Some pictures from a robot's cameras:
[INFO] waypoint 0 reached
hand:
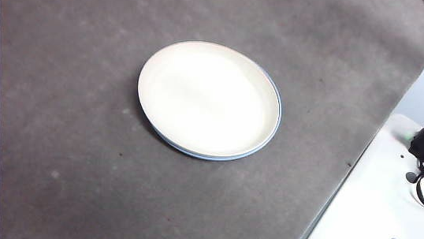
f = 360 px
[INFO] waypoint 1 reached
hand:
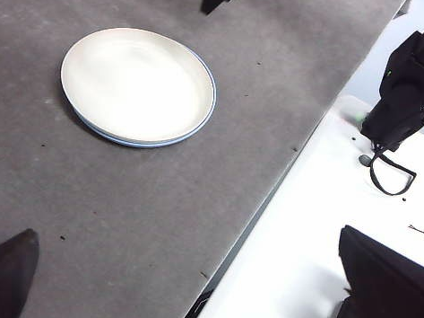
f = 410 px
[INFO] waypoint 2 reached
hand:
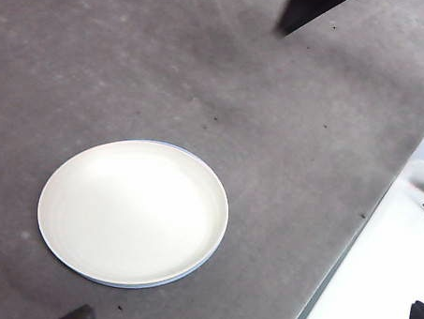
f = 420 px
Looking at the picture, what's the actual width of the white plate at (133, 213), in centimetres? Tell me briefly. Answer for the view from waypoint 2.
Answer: roughly 21.3 centimeters
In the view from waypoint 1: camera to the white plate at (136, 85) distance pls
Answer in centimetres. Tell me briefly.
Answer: 56.8 centimeters from the camera.
